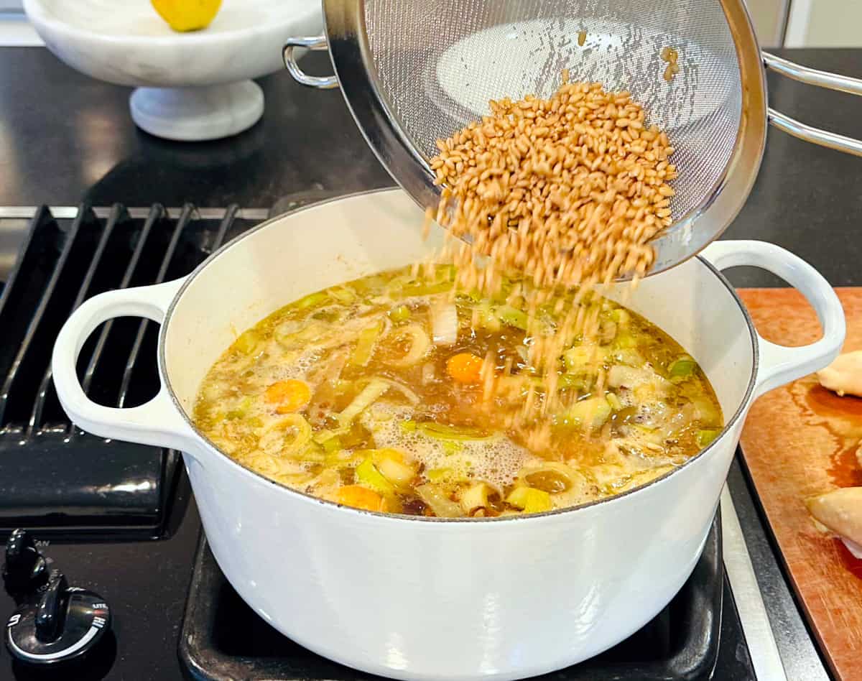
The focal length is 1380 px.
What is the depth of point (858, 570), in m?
0.657
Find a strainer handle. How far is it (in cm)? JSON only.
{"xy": [294, 66], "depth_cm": 73.1}
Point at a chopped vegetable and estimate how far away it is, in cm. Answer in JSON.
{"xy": [453, 432], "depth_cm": 69.2}
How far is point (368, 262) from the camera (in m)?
0.807
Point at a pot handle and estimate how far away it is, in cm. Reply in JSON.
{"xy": [115, 419], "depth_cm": 57.6}
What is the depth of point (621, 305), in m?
0.787
